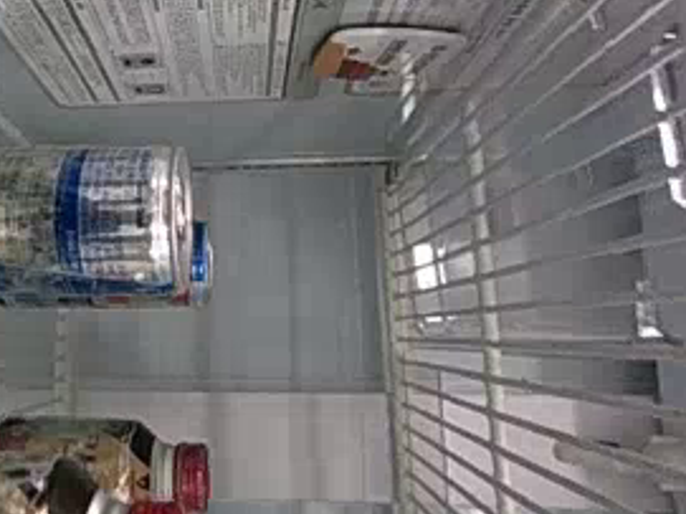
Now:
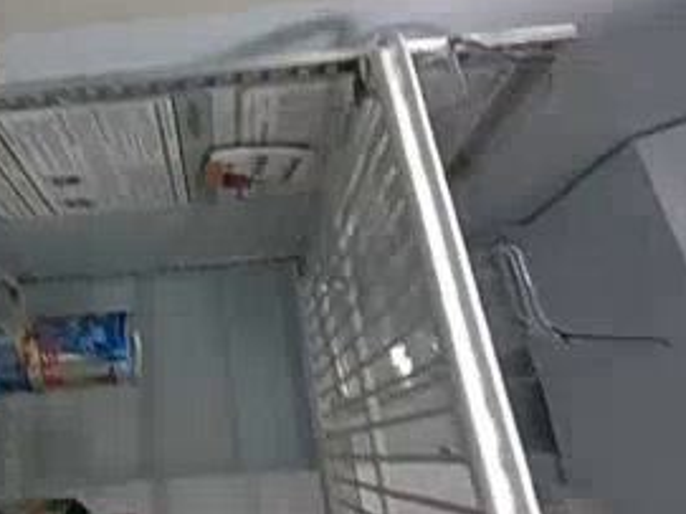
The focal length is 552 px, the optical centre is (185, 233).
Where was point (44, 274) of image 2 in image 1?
hidden
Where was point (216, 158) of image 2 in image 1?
[338, 39]
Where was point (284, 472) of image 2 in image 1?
[349, 393]
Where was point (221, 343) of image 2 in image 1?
[288, 252]
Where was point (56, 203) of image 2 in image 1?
[123, 88]
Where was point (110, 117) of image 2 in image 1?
out of view
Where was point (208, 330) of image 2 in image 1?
[275, 237]
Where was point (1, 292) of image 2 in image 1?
hidden
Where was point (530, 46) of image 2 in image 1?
out of view
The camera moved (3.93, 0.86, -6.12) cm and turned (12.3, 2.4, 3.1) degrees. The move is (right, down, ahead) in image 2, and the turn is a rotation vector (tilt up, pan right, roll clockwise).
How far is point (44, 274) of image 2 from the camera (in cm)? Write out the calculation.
Same point in image 1: hidden, so can't triangulate
Estimated depth ≈ 53.2 cm
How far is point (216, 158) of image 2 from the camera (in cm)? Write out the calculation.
Same point in image 1: (338, 39)
Lens distortion: small
Corrected for the turn = (338, 39) rotated by (-12.3, -2.4, -3.1) degrees = (299, 159)
Shift in x = 299 − 216 = 83 px
Pixels from centre = 299 − 185 = 114 px
Depth = (focal length × move right − pixels from centre × move ahead) ÷ shift = (552 × 3.93 − 114 × (-6.12)) ÷ 83 = (2169.36 − (-697.68)) ÷ 83 = 2867.04 ÷ 83 = 34.5 cm
